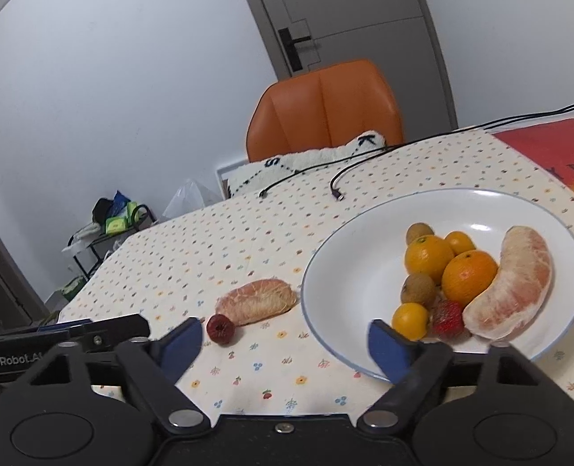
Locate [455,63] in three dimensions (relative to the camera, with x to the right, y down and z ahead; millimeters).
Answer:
(841, -857, 1357)

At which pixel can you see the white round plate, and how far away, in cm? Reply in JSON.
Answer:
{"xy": [346, 270], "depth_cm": 27.1}

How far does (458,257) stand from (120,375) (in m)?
0.21

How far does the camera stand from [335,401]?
18.8 centimetres

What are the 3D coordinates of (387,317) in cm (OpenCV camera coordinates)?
(7.4, 6.2, 23.0)

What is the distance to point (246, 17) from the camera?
1.45 meters

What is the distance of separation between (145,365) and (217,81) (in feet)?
5.86

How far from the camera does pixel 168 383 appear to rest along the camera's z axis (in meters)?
0.07

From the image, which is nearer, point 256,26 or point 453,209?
point 453,209

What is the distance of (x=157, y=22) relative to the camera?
4.737 ft

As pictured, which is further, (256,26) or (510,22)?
(256,26)

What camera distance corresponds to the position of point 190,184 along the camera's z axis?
1.71 meters

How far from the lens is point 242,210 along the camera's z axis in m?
0.53

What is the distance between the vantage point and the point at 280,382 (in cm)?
21.7

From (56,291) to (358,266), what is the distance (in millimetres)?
2971

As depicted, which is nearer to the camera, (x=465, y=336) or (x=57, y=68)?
(x=465, y=336)

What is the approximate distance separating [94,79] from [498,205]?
2080 millimetres

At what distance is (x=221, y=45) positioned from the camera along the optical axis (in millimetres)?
1519
